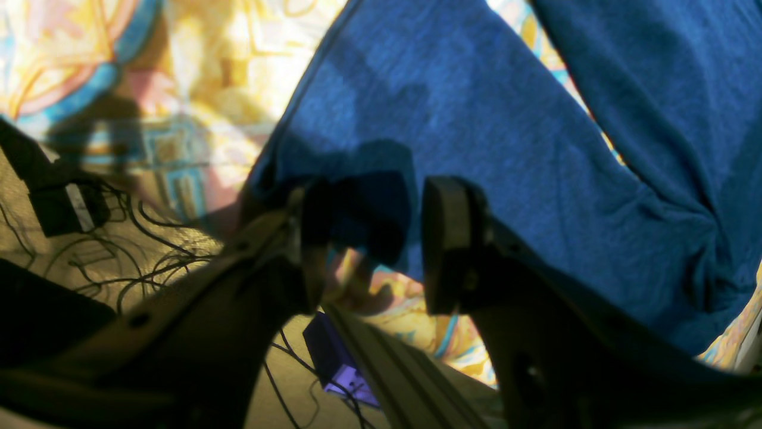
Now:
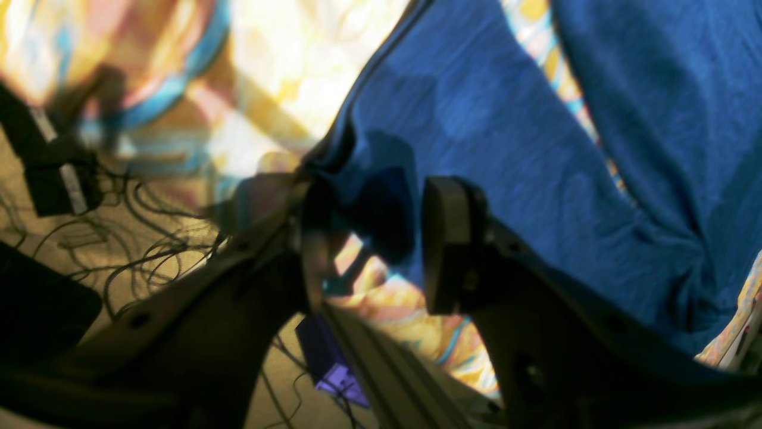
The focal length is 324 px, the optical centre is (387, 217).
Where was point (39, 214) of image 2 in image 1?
[47, 234]
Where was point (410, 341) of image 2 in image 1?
[403, 333]
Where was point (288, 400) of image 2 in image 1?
[303, 406]
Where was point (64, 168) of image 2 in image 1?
[68, 187]
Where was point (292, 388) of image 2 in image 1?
[309, 395]
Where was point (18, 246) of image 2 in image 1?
[28, 267]
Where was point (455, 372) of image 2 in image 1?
[455, 363]
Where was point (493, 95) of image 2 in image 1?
[468, 64]
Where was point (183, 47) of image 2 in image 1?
[114, 30]
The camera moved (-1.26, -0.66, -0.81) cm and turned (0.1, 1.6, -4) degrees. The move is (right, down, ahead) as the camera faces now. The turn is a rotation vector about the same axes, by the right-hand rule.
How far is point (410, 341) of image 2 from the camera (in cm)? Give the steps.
In image 1: (403, 333)
Lens distortion: small
Without the rotation = (403, 333) rotated by (-0.1, -1.6, 4) degrees = (386, 334)
Disparity in x = 386 − 410 = -24 px
Pixels from centre = 386 − 387 = -1 px
Depth = (focal length × move right − pixels from centre × move ahead) ÷ disparity = (324 × (-1.26) − (-1) × (-0.81)) ÷ (-24) = (-408.24 − 0.81) ÷ (-24) = -409.05 ÷ (-24) = 17.0 cm
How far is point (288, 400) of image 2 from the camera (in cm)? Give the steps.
In image 1: (303, 406)
Lens distortion: small
Without the rotation = (303, 406) rotated by (-0.1, -1.6, 4) degrees = (280, 402)
Disparity in x = 280 − 288 = -8 px, too small to triangulate
Estimated depth ≈ 103.2 cm
